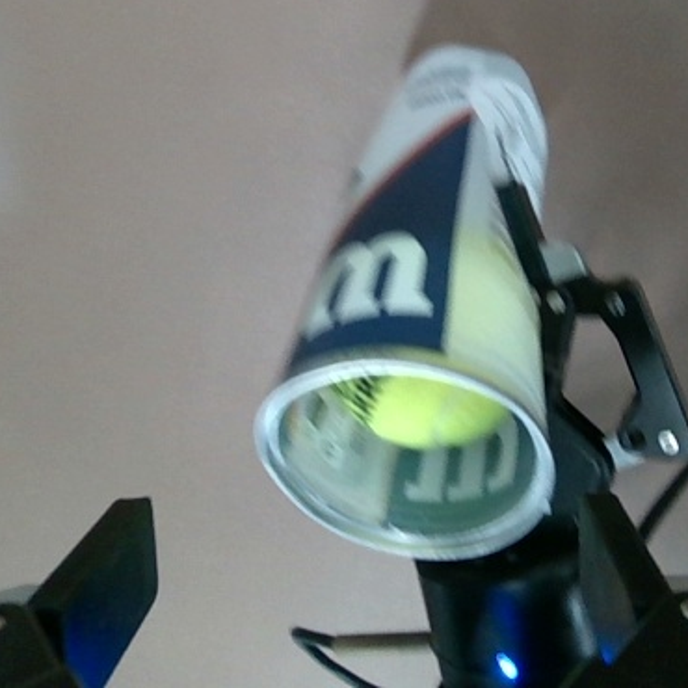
| estimated depth of the can at (393, 279) | 19.4 cm |
| the ball at (408, 408) forward offset from fingertips along the approach axis | 4.7 cm |
| vertical TCP jog to the ball at (408, 408) in wrist frame | Up by 0.7 cm |
